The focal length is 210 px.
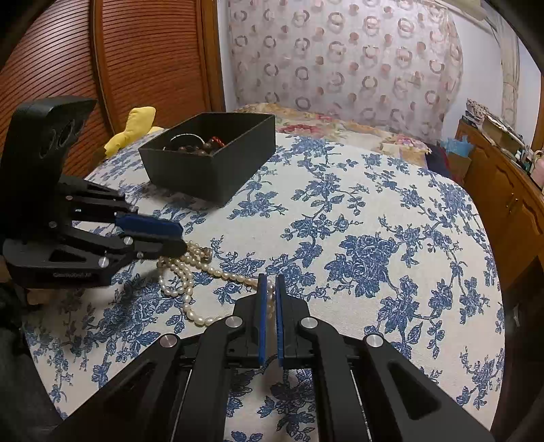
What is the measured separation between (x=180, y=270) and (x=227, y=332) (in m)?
0.097

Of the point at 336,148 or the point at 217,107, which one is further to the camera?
the point at 217,107

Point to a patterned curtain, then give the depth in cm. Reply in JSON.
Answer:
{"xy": [340, 58], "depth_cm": 134.5}

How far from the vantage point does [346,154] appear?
274 millimetres

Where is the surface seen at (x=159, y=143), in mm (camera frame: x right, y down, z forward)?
(-147, -114, 233)

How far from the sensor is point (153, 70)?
705 millimetres

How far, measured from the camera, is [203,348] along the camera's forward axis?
2.46 inches

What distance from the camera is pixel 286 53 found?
1478mm

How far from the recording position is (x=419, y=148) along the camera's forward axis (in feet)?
3.096

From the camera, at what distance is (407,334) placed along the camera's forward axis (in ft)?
0.359

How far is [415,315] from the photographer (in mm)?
118

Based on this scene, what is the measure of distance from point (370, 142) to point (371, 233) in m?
1.045

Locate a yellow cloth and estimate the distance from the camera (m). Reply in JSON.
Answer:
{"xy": [132, 129], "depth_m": 0.546}

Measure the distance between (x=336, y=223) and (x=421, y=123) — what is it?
2.059 meters

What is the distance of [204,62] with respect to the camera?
978 millimetres

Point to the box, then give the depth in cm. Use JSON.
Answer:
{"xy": [210, 159], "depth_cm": 16.7}

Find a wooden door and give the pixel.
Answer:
(136,51)

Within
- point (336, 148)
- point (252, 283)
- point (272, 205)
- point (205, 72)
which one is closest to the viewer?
point (252, 283)

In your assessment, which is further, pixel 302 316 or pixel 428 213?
pixel 428 213

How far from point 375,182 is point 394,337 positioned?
18.0cm

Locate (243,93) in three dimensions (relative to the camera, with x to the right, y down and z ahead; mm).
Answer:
(-296, -1492, 1946)
